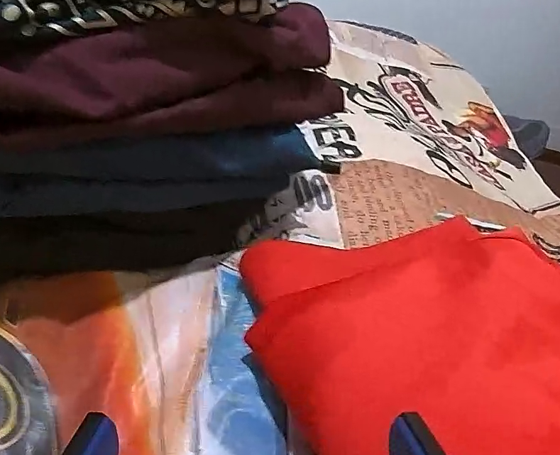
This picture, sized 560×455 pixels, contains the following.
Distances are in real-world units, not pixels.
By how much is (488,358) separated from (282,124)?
186 millimetres

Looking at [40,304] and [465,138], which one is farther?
[465,138]

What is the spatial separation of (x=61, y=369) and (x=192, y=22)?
21.7 centimetres

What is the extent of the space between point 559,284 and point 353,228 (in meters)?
0.17

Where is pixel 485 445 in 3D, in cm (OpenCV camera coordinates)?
(8.7, 8.5, 14.7)

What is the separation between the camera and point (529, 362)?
191 millimetres

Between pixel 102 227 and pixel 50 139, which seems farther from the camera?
pixel 102 227

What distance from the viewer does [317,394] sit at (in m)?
0.17

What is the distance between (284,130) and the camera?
11.00 inches

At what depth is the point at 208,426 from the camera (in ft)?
0.70

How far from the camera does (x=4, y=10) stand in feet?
0.52

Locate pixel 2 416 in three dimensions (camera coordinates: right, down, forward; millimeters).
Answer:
(-161, 103, 196)

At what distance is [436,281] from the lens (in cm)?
23.7

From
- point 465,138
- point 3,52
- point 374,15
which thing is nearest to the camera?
point 3,52

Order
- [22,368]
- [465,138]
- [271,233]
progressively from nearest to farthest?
[22,368]
[271,233]
[465,138]

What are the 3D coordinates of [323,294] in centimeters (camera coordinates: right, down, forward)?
(2.2, 3.4, 22.1)

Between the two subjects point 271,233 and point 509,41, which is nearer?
point 271,233

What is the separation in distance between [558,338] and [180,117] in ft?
0.80

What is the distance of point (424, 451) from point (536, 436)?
0.376 ft

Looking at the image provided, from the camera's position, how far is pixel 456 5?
1.39m

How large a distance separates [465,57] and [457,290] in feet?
5.38

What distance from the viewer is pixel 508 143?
0.67 m

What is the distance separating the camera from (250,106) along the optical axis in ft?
0.83
